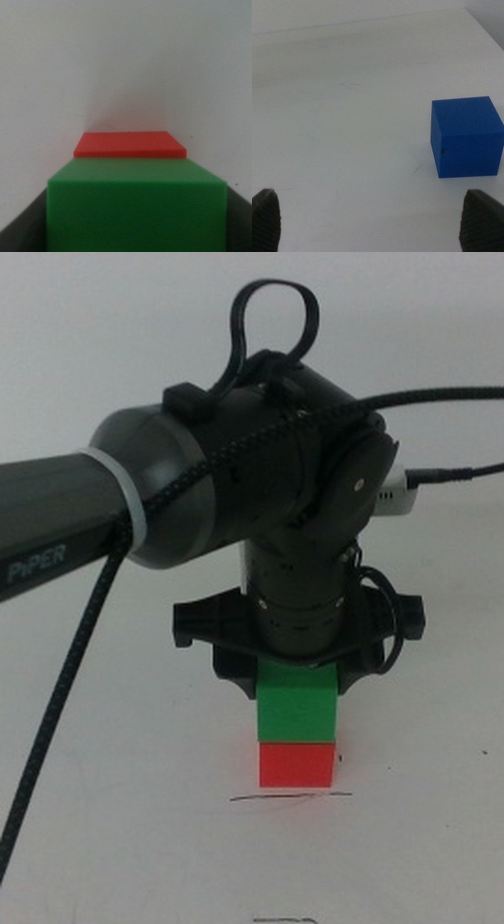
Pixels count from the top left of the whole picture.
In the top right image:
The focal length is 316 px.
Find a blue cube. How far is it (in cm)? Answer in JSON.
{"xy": [468, 136], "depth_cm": 25.5}
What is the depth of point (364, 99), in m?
0.399
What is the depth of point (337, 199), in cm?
28.2
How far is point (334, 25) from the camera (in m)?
0.605
